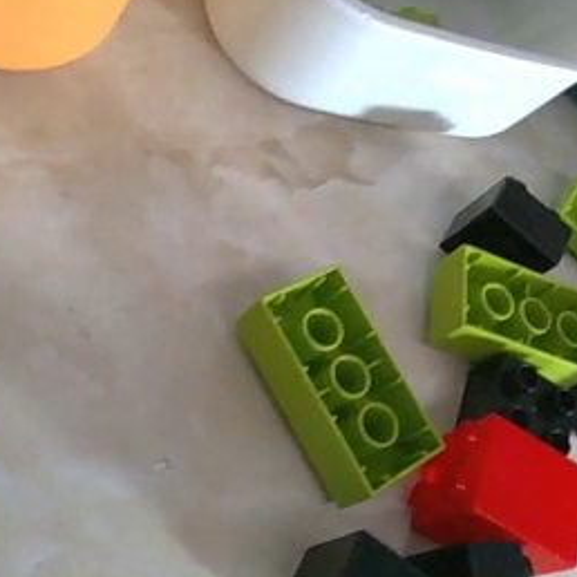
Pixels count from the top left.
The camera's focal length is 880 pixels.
Which way along the image's horizontal axis does the long lime brick at <332, 379> need to go to meet the white tray at <542, 10>? Reply with left or right.
right
Check this for me: is the long lime brick at <332, 379> narrower than 0.02m? Reply YES or NO.
NO
To get the white tray at <542, 10> to the long lime brick at <332, 379>, which way does it have to go in the frame: down or up?
down
